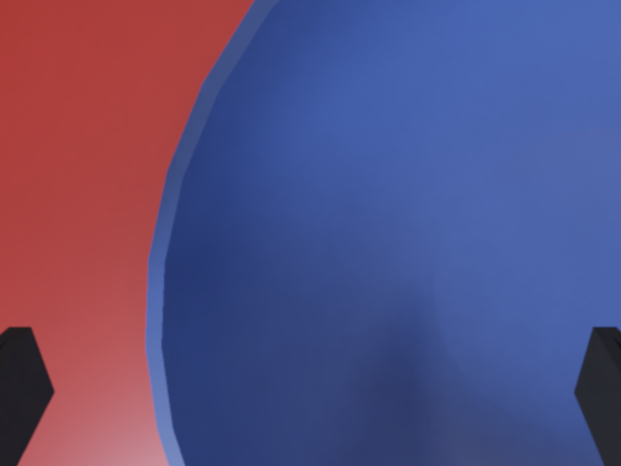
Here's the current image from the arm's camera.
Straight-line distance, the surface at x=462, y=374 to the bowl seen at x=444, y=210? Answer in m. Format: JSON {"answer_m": 0.042}
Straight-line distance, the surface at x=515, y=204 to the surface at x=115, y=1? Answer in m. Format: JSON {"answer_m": 0.109}
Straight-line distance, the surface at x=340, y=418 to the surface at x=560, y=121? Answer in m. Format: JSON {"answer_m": 0.086}
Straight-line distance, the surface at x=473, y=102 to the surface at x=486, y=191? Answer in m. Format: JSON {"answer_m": 0.021}
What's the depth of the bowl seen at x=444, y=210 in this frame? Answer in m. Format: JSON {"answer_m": 0.137}
